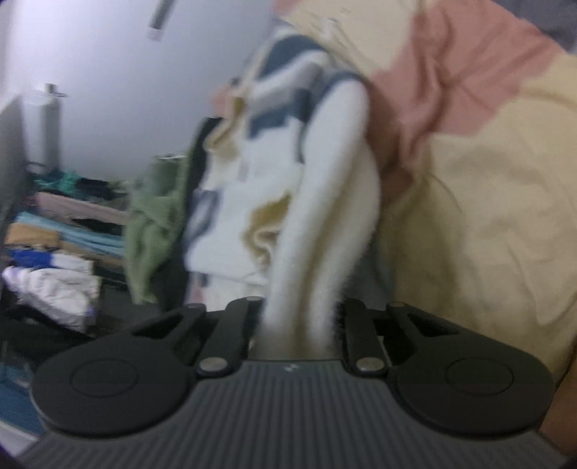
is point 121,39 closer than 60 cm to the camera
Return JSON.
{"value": false}
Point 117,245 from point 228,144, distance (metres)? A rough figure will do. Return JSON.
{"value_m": 1.56}
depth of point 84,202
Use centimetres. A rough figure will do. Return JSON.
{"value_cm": 145}
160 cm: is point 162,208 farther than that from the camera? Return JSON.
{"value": false}
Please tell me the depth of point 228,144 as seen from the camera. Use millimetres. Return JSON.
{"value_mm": 522}
